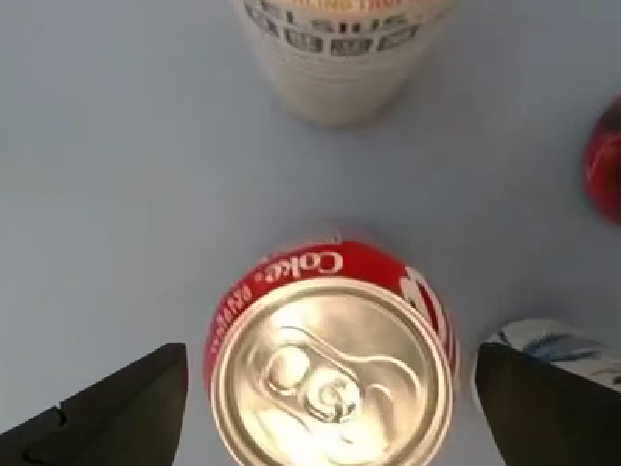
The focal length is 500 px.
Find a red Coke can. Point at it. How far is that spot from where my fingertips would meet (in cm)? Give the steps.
Where the fingertips would meet: at (332, 366), depth ≈ 11.0 cm
Red Coke can: at (328, 389), depth ≈ 10.6 cm
Ahead = object depth − fingertip depth = 10.6 − 11.0 = -0.4 cm
Right of the fingertips ≈ -0.1 cm
Down from the fingertips ≈ 0.4 cm
Distance = √(ahead² + right² + down²) = √((-0.4)² + (-0.1)² + 0.4²) = 0.6 cm
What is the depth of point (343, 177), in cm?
21.9
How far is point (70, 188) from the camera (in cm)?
22.5
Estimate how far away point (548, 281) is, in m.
0.222
